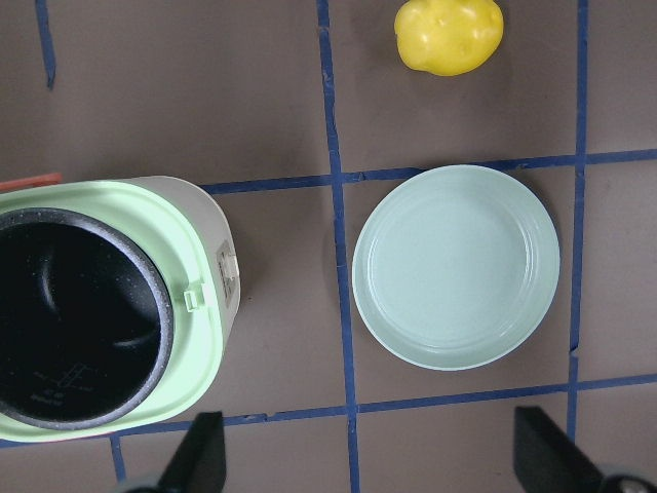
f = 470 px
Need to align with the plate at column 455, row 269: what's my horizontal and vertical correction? Relative to where the gripper currently aims, the plate lies 109 mm to the right and 7 mm up.
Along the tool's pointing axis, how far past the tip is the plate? Projected onto the approach axis, the distance from the fingertips to the plate comes to 307 mm.
